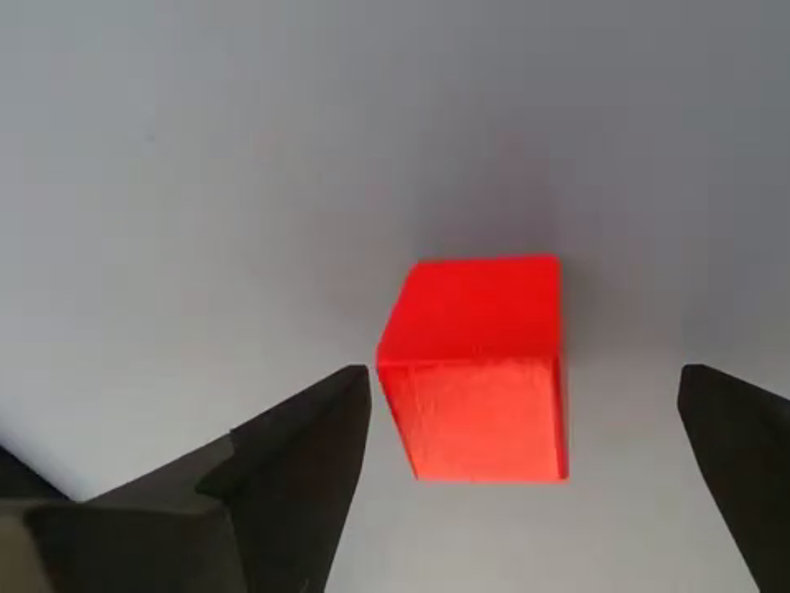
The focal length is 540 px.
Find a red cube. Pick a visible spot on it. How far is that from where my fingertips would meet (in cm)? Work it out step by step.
Where the fingertips would meet: pixel (524, 394), depth ≈ 11.0 cm
Red cube: pixel (476, 368), depth ≈ 8.3 cm
Forward = object depth - fingertip depth = 8.3 - 11.0 = -2.7 cm
Right of the fingertips ≈ -1.0 cm
Down from the fingertips ≈ -0.9 cm
Straight-line distance = sqrt(forward^2 + right^2 + down^2) = sqrt((-2.7)^2 + (-1.0)^2 + (-0.9)^2) = 3.0 cm
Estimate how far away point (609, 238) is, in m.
0.100
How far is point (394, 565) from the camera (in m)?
0.186
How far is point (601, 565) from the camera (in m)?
0.170
